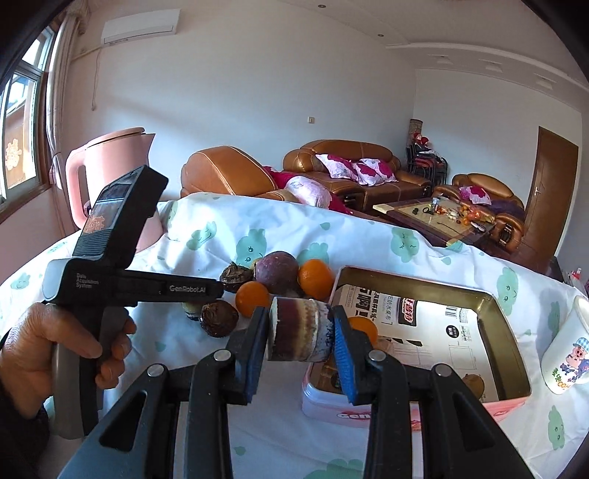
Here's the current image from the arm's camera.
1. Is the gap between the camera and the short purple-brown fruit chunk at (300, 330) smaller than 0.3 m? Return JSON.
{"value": true}
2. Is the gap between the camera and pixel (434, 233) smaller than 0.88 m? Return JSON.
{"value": false}
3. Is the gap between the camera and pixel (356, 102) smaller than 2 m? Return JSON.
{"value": false}
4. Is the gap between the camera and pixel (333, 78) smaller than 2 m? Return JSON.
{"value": false}
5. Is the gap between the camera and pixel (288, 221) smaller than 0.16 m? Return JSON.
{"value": false}
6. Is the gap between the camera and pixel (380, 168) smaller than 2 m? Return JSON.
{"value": false}
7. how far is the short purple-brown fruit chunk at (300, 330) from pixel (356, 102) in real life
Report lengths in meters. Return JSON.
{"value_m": 3.59}
